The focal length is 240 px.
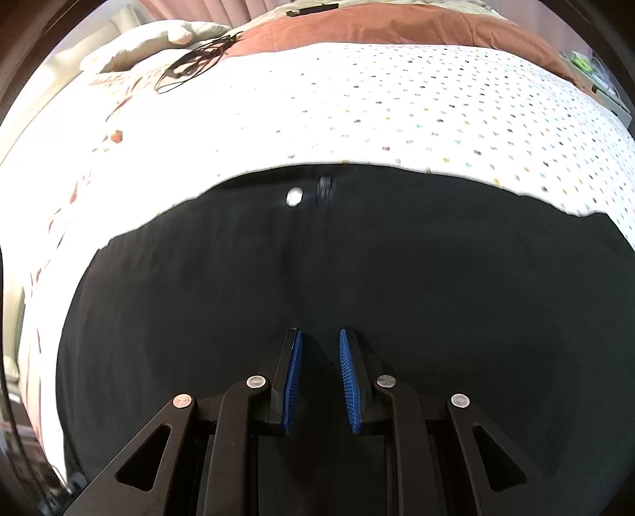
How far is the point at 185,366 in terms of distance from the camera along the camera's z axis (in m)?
0.115

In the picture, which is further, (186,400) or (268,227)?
(268,227)

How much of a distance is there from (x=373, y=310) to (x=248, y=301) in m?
0.064

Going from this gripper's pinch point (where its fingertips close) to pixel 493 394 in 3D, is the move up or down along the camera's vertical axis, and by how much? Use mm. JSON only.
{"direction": "down", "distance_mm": 20}

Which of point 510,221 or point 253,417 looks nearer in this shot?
point 253,417

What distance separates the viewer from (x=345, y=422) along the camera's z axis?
0.094 meters

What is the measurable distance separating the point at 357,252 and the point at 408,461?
0.099m

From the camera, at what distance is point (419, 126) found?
177 millimetres

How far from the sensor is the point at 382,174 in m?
0.141

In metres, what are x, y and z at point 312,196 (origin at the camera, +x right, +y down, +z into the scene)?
(-0.005, -0.047, 0.145)

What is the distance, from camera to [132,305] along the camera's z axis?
0.135 meters

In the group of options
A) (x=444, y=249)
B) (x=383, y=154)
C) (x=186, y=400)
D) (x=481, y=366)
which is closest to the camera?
(x=186, y=400)

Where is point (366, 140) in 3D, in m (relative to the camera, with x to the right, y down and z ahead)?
(0.038, -0.110, 0.181)

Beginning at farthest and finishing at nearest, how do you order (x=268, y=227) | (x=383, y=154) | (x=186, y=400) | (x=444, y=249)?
(x=383, y=154) > (x=268, y=227) > (x=444, y=249) > (x=186, y=400)

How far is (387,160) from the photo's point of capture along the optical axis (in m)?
0.170

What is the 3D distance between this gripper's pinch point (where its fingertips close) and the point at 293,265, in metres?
0.043

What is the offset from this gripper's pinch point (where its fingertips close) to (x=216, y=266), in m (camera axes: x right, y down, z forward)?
(-0.063, -0.040, 0.007)

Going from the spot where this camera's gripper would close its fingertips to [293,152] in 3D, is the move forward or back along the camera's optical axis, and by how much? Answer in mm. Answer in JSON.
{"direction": "forward", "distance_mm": 65}

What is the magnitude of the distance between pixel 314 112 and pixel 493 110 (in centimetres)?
20.1

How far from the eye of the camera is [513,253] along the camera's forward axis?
10.2 cm

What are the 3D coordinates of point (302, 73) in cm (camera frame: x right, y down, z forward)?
(-2.8, -29.2, 27.0)

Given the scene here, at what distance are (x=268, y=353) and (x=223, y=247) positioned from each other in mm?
69

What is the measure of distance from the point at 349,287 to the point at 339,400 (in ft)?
0.178

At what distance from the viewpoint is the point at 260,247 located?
136 millimetres

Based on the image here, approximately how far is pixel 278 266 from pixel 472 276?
0.332 feet

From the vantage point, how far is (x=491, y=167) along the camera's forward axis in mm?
149

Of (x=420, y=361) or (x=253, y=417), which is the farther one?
(x=420, y=361)
